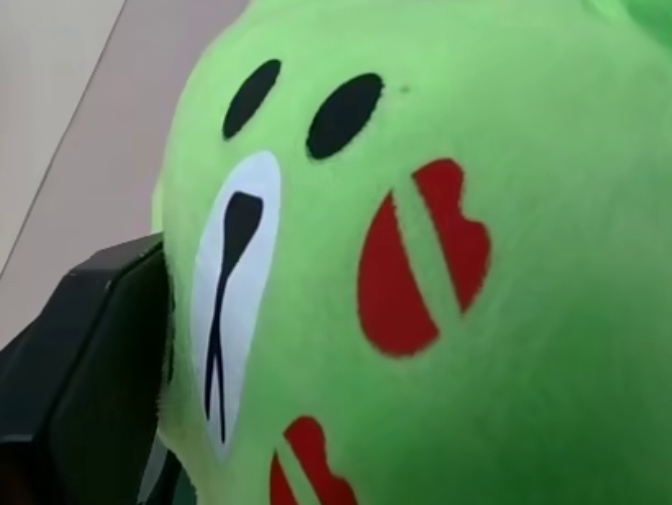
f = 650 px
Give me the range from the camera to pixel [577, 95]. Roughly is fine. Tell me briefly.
The estimated depth of pixel [577, 95] from the camera is 6 centimetres.
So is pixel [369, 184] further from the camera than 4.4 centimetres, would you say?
yes
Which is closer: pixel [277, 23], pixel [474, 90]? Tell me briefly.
Comparing how far pixel [277, 23] and pixel [474, 90] are from the camera, the nearer is pixel [474, 90].
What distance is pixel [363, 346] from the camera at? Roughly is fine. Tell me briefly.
Pixel [363, 346] lies at roughly 6 centimetres from the camera.
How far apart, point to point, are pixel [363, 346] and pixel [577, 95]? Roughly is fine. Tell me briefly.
The Euclidean distance from pixel [363, 346] to pixel [577, 95] measures 3 centimetres.
